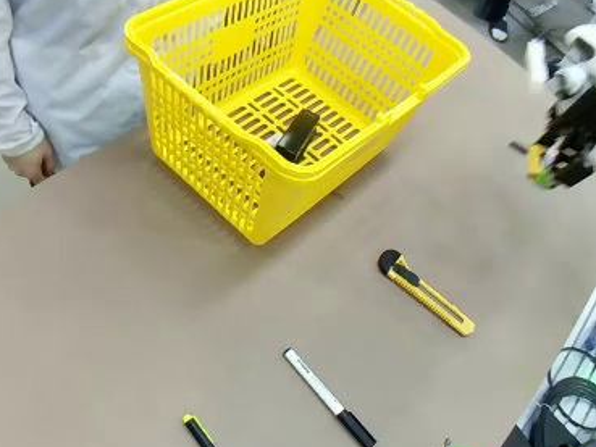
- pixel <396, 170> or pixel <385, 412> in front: Pixel <385, 412>.
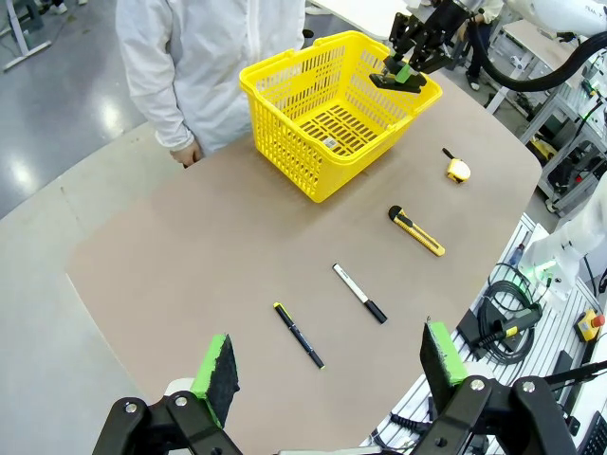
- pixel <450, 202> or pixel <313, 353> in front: Pixel <313, 353>.
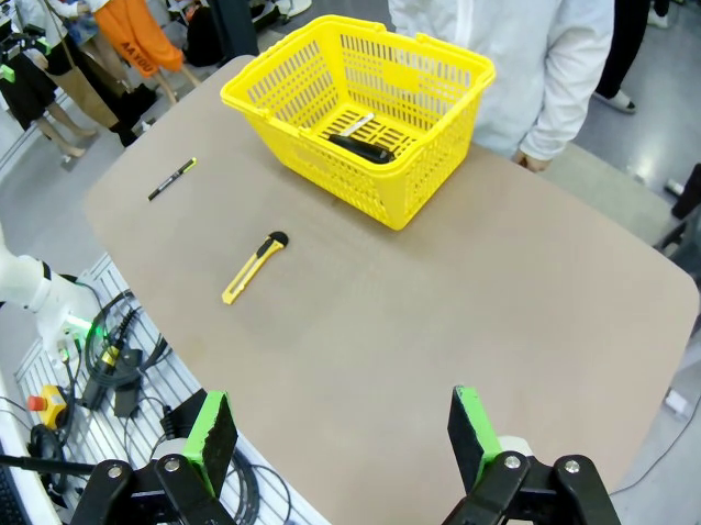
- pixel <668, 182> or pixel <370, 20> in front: Pixel <668, 182>.
